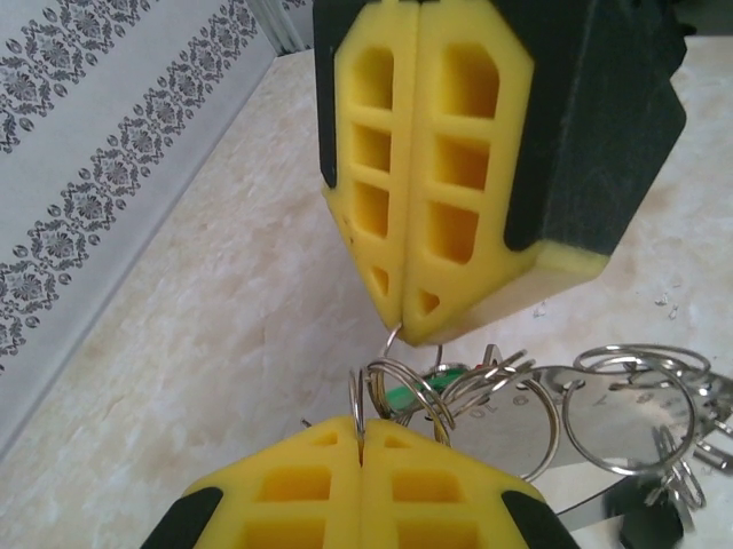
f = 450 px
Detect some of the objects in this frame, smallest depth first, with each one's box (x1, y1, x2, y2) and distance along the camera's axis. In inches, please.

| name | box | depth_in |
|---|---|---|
| black plastic part | [492, 0, 686, 255] | 2.4 |
| black plastic part | [313, 0, 366, 189] | 3.2 |
| black plastic part | [604, 477, 684, 549] | 8.5 |

